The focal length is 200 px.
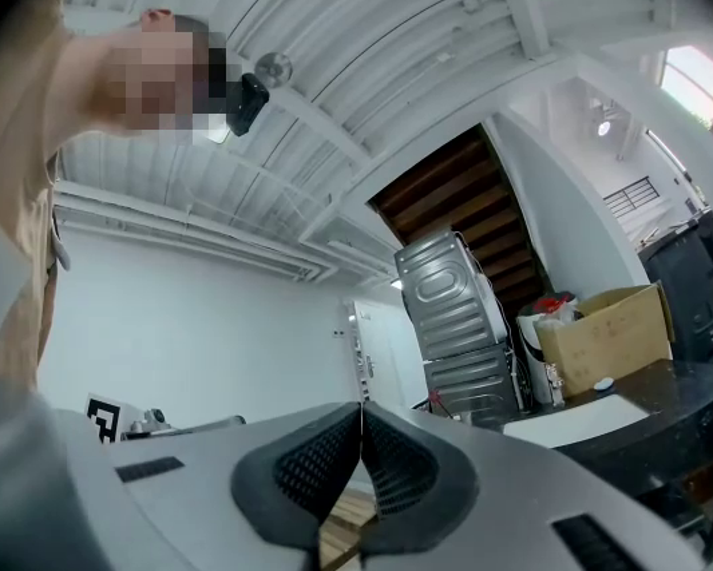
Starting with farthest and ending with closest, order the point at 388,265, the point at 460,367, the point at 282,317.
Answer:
the point at 388,265
the point at 282,317
the point at 460,367

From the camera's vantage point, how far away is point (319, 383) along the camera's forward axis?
2.282 m

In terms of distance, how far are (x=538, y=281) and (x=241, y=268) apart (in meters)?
3.772

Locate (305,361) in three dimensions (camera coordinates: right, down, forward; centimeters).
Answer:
(-62.1, 91.2, 230.1)

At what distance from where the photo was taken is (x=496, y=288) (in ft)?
7.580

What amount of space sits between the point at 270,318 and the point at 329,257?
3.594 feet

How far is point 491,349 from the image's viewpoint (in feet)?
3.161

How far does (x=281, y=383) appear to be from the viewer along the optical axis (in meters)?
1.992

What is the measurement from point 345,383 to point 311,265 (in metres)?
1.623

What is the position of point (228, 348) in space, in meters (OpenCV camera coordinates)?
(-1.303, 0.609, 1.798)

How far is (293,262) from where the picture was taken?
239.5 centimetres

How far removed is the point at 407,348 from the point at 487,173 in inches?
125.35

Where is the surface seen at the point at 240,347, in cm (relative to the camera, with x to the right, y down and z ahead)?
(-121.2, 61.6, 188.3)

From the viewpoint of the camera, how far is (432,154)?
167.9 centimetres

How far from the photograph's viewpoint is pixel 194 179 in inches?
58.31

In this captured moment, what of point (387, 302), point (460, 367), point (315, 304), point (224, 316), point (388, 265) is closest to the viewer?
point (460, 367)

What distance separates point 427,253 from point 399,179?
994 mm

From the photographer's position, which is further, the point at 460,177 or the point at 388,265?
the point at 388,265

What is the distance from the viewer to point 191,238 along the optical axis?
1.847 m

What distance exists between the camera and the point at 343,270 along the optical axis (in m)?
3.288

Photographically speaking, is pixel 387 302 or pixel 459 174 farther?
pixel 387 302

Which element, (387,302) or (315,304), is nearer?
(315,304)

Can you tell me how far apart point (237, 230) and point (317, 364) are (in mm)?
1774
